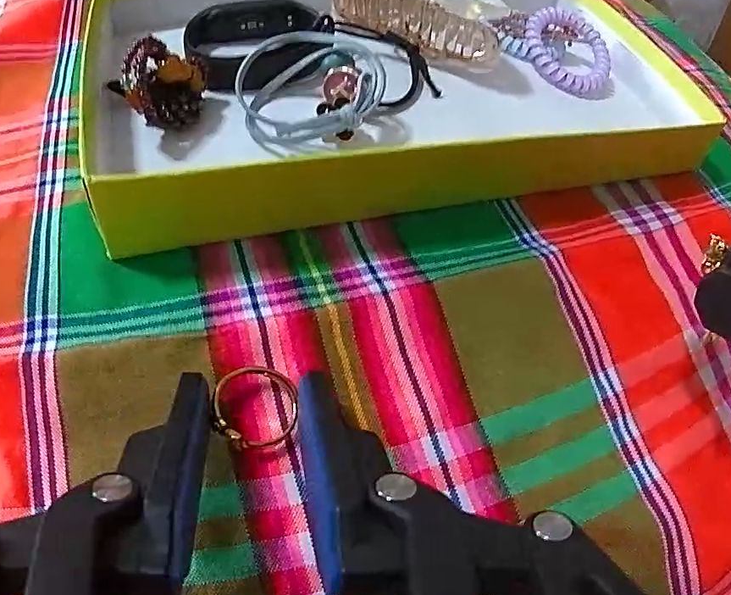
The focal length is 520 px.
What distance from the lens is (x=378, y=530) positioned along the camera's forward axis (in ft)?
0.251

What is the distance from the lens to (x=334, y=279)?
154 mm

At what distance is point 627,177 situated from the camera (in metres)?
0.207

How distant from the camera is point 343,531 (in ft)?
0.246

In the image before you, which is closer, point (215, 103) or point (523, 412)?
point (523, 412)

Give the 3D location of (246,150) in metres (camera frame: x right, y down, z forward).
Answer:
(-0.041, -0.052, 0.175)

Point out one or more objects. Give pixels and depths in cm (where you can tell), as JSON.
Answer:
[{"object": "black band", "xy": [251, 23]}, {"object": "yellow-green box", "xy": [386, 197], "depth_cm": 16.2}, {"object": "purple coil tie", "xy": [568, 52]}, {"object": "thin gold ring", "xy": [255, 370]}]

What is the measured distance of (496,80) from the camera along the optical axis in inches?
9.06

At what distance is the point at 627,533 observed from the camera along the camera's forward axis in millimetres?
127

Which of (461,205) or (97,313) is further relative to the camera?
(461,205)

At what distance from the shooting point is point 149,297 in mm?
140

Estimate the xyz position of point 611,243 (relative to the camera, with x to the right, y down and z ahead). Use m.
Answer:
(0.096, -0.018, 0.185)

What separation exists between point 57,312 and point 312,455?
89 mm

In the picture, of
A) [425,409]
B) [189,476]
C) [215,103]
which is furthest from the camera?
[215,103]

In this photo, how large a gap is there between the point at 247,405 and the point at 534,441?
8.0cm

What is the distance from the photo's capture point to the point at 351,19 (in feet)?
0.746

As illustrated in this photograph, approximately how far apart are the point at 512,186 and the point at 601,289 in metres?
0.049

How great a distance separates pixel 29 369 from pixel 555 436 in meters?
0.148
